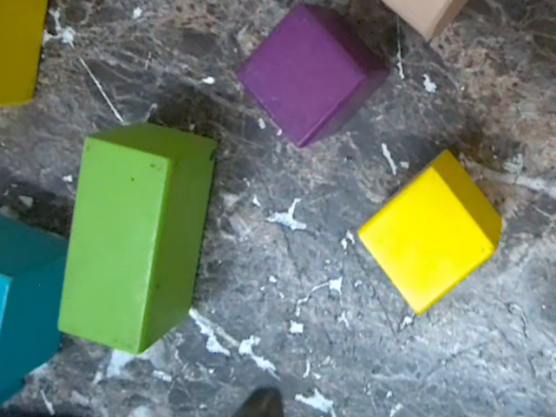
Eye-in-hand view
Q1. Could you estimate how far point (37, 262) is from the camera?
A1. ~238 millimetres

Q2. how far is the lone cube at (428, 228) from point (384, 291) in real life
A2. ~47 millimetres

Q3. Is the lone cube at (428, 228) in excess of 89 millimetres from the lens? Return a boolean.
A3. true

